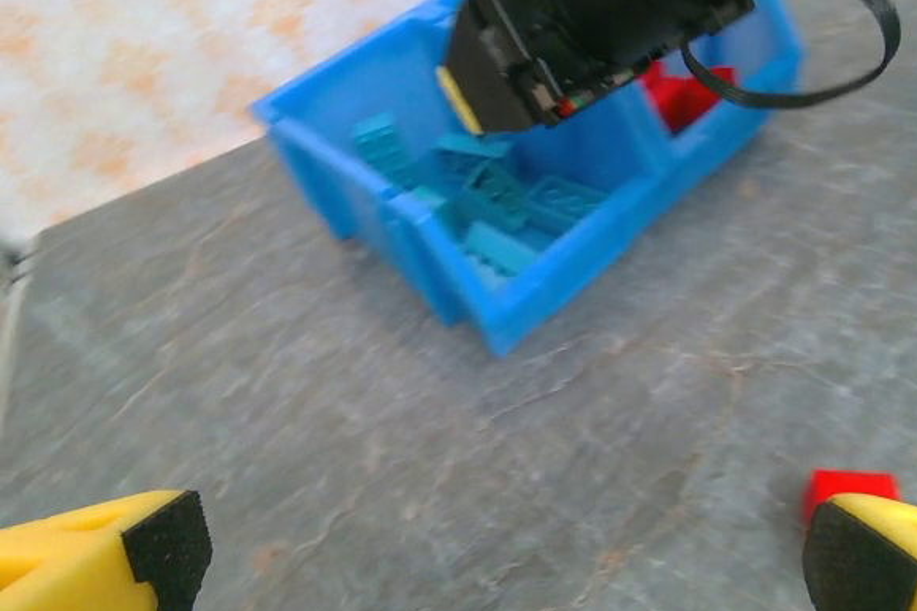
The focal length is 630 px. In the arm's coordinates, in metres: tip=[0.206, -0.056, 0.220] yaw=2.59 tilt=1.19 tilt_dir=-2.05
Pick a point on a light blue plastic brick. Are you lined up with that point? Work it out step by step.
Light blue plastic brick: at (558, 201)
Going straight down, the gripper lands: below the image
Error right in the image ≈ 0.000 m
Error up in the image ≈ 0.294 m
Image right, in the arm's axes = (cos(yaw), sin(yaw)) = (cos(2.59), sin(2.59)) = (-0.852, 0.524)
Image up, in the arm's axes = (-sin(yaw), cos(yaw)) = (-0.524, -0.852)
Move = error right × image right + error up × image up = 0.000 × (-0.852, 0.524) + 0.294 × (-0.524, -0.852) = (-0.154, -0.250) m
Goal = tip + move = (0.206, -0.056) + (-0.154, -0.250) = (0.052, -0.306) m
Length of the move = √((-0.154)² + (-0.250)²) = 0.294 m
Lined up (within 0.02 m)? 0.294 ≥ 0.02, so no
